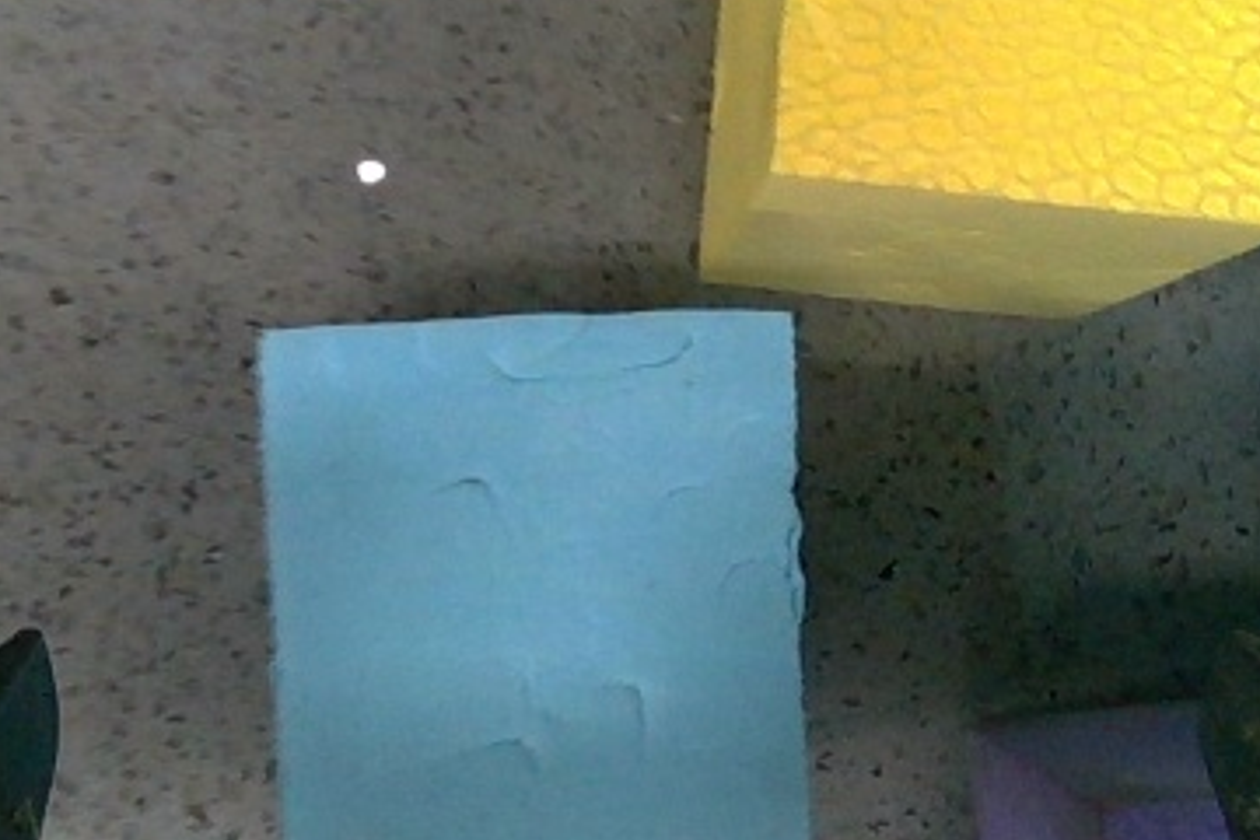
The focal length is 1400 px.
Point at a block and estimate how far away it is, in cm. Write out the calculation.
Position in the image: (537, 586)
Edge pixels: (274, 606), (798, 583)
Size in the image = √((798 − 274)² + (606 − 583)²) = 525 px
Real size ≈ 5.7 cm
Depth = focal length × real size / size in the image = 1400 × 5.7 / 525 = 15.2 cm
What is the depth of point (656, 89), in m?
0.216
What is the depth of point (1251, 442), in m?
0.207
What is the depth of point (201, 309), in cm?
21.3
